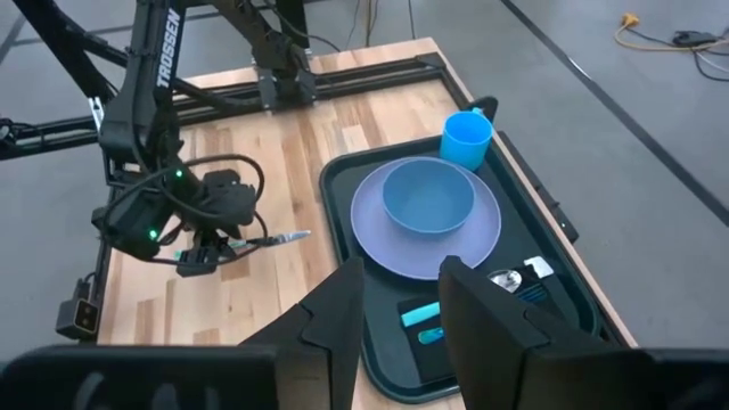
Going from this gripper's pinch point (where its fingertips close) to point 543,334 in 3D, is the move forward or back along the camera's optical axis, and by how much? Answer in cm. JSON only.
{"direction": "back", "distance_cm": 4.7}

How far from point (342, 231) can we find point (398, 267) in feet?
0.392

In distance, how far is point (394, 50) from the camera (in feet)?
3.141

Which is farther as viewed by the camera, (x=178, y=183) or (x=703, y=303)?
(x=703, y=303)

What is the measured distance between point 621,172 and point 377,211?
1762 mm

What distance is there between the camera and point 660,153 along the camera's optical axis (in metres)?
1.930

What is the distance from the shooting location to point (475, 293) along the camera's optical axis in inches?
3.15

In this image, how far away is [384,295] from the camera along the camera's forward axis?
57.7 centimetres

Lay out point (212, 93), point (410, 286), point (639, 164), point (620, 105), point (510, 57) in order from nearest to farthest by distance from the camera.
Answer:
point (410, 286), point (212, 93), point (639, 164), point (620, 105), point (510, 57)

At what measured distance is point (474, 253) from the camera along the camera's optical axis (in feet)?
1.940

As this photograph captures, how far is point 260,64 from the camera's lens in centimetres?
74.8

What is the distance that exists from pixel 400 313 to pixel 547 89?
2181mm

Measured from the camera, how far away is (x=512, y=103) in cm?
218.3

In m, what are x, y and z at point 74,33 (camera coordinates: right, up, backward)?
(-0.497, 0.298, -0.624)

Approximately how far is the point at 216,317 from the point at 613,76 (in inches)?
106.03

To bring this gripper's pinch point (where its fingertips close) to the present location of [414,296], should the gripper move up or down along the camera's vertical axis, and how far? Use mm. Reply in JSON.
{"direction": "down", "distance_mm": 119}

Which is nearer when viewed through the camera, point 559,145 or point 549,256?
point 549,256

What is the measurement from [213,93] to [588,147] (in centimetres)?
191.2

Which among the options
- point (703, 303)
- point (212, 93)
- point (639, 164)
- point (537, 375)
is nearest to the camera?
point (537, 375)

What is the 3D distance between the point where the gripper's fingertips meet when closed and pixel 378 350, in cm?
45.9

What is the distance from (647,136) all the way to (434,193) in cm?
201.1

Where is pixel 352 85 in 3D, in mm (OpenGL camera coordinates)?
(-32, 289, -871)

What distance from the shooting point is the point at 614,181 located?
1.818 meters

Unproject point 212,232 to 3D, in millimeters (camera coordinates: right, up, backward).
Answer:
(-223, -36, -536)

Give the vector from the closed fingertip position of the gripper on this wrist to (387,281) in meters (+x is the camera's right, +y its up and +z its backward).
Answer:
(0.024, -0.099, -0.482)

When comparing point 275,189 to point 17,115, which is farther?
point 17,115

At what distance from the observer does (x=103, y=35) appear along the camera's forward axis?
2616mm
